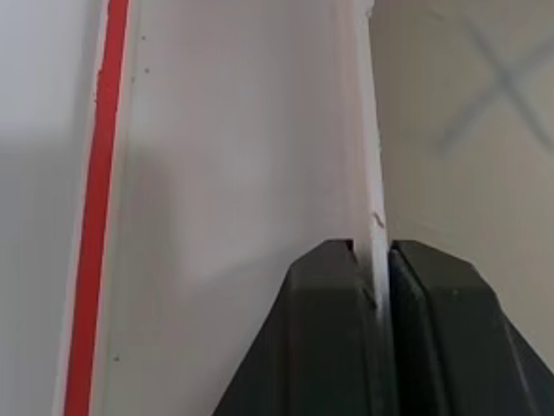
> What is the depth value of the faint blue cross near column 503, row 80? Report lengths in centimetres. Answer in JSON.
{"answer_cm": 11.6}
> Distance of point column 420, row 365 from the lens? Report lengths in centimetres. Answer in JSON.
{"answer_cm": 7.1}
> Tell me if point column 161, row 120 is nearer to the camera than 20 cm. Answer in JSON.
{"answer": true}
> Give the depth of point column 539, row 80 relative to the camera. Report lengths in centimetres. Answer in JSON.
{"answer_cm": 11.7}
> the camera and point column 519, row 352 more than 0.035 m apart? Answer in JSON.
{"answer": true}
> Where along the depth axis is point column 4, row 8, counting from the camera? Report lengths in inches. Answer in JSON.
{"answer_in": 5.0}
